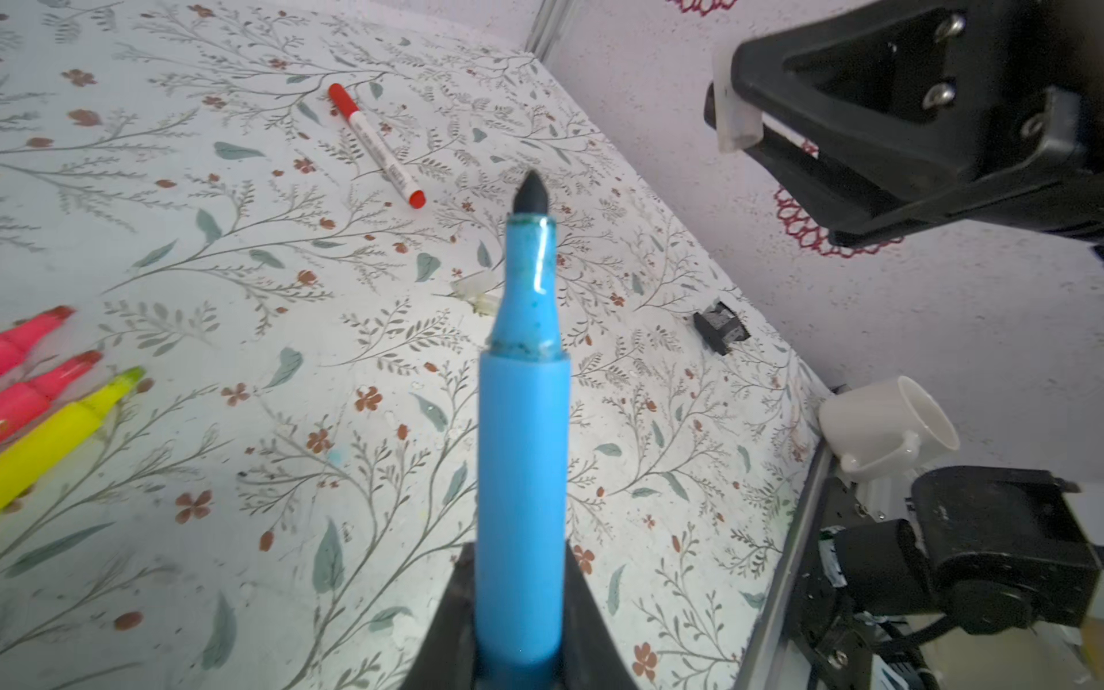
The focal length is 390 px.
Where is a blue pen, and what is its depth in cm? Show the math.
Position in the image: (523, 363)
Edge pixels: (478, 429), (568, 431)
Apparent size = √((568 − 478)² + (431 − 429)²) = 90 px
True size ≈ 1.4 cm
Depth = focal length × true size / apparent size = 390 × 1.4 / 90 = 6.1 cm
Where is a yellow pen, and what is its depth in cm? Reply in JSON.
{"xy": [75, 422], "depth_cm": 16.9}
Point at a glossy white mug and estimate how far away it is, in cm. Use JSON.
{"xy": [887, 429], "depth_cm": 40.3}
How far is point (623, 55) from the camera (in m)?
0.641
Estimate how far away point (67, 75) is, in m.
0.265
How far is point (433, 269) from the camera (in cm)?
32.3
